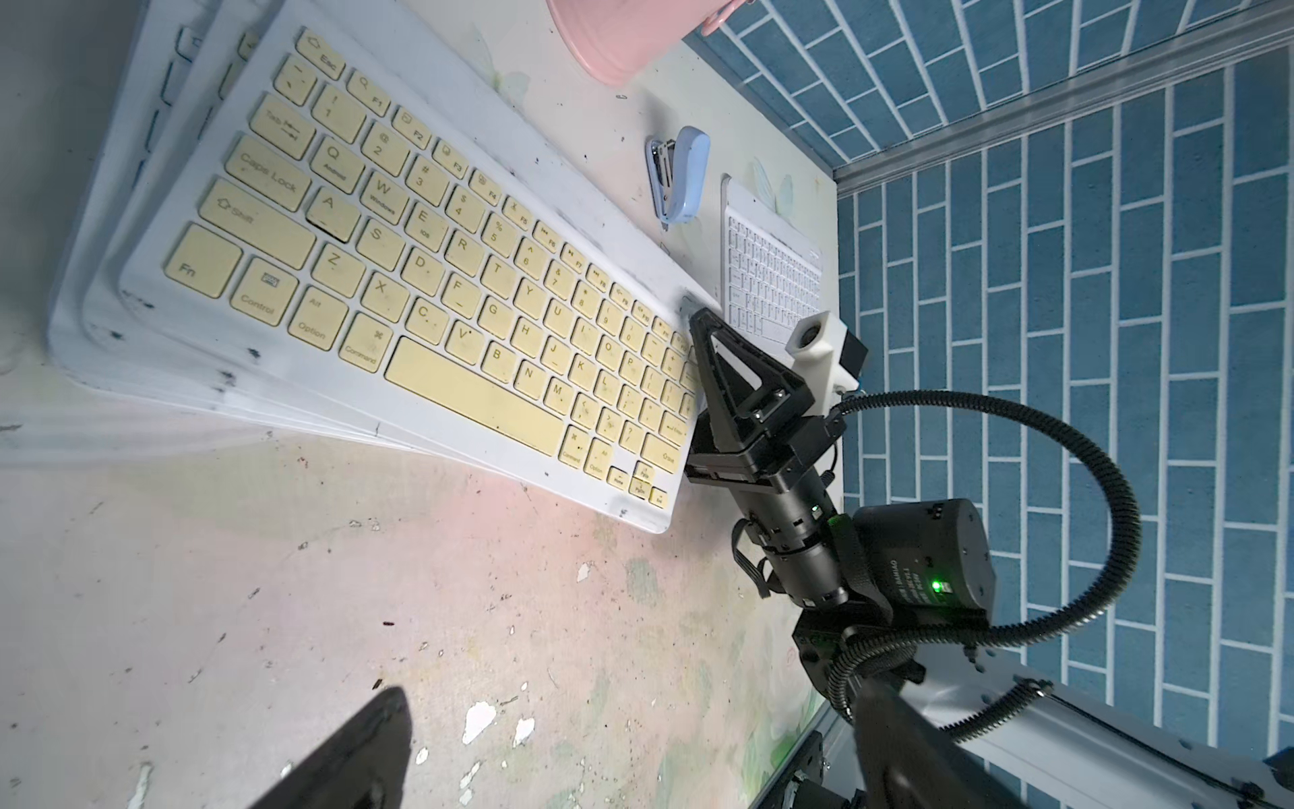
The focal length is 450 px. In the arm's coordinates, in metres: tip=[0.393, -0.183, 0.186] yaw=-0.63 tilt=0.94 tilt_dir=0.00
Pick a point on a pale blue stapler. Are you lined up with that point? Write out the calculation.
Pale blue stapler: pixel (676, 158)
Going straight down, the gripper lands at: (358, 556)
Offset right in the picture ~ 0.195 m
Offset up in the picture ~ 0.245 m
Picture right, in the arm's axes = (cos(yaw), sin(yaw)) = (cos(-0.63), sin(-0.63)) = (0.808, -0.589)
Picture up, in the arm's axes = (-sin(yaw), cos(yaw)) = (0.589, 0.808)
Move = offset right * picture right + offset up * picture up = 0.195 * (0.808, -0.589) + 0.245 * (0.589, 0.808) = (0.302, 0.083) m
Target = tip + move = (0.393, -0.183) + (0.302, 0.083) = (0.695, -0.100) m
Distance to move = sqrt(0.302**2 + 0.083**2) = 0.313 m
Lined up (within 0.02 m)? 0.313 >= 0.02, so no
